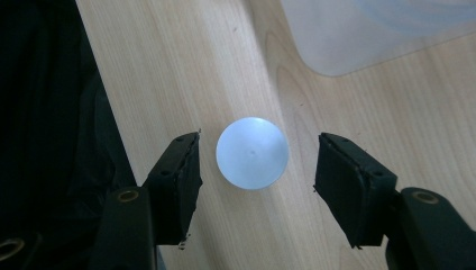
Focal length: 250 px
8 centimetres: is the white round cap wider than that? True or false?
=> false
Depth of the white round cap from the viewer, in cm?
=> ~13.5 centimetres
